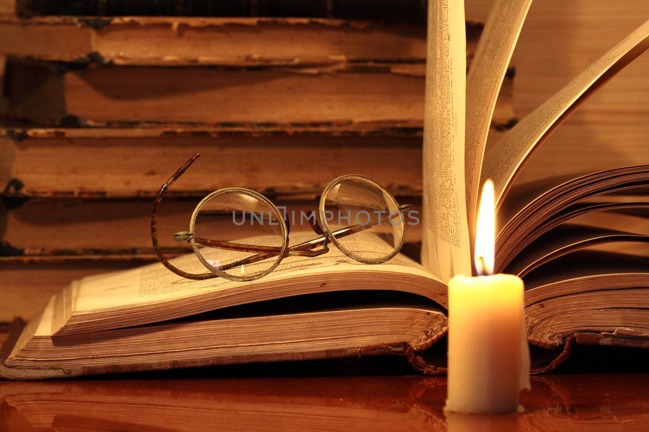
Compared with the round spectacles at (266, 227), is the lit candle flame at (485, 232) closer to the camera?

yes

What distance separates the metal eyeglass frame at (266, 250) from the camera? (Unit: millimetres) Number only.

345

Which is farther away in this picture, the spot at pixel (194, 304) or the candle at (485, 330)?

spot at pixel (194, 304)

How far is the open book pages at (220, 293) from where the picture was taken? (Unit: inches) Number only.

12.0

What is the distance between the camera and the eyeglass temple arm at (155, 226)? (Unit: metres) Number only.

0.349

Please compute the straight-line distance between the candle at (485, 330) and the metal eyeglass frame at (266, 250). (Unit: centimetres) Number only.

11.7

